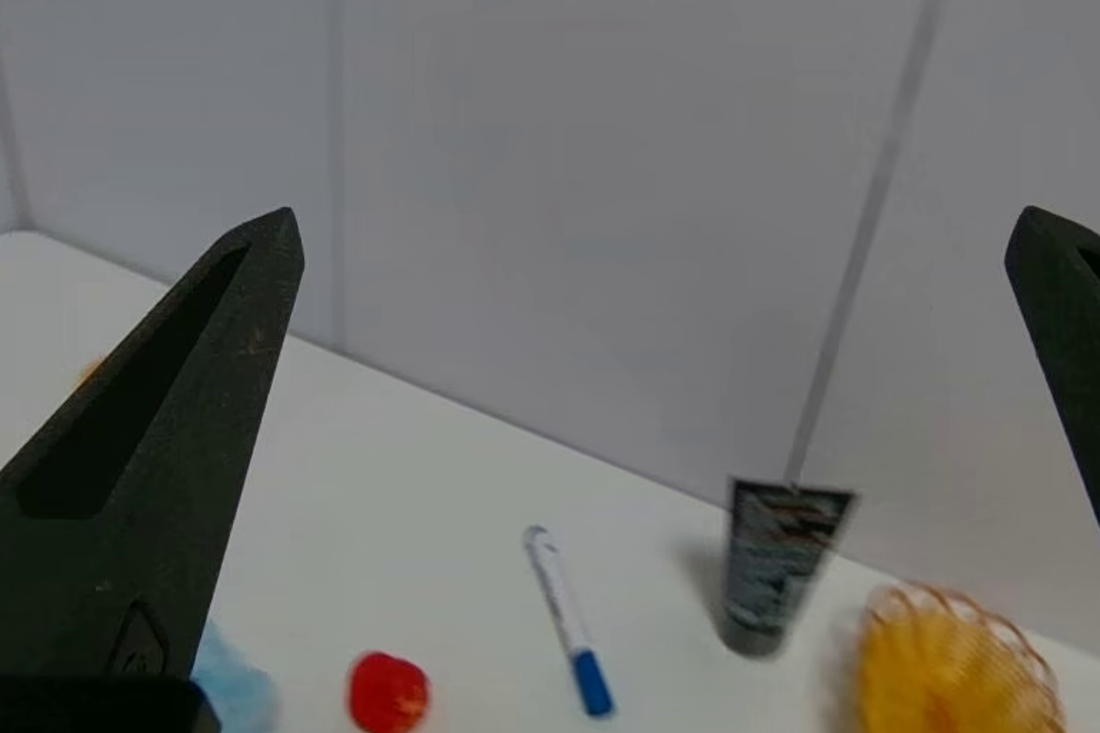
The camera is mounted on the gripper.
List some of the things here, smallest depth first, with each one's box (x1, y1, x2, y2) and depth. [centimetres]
black tube: [721, 479, 856, 657], 55.3 cm
blue and white marker: [524, 526, 614, 719], 63.9 cm

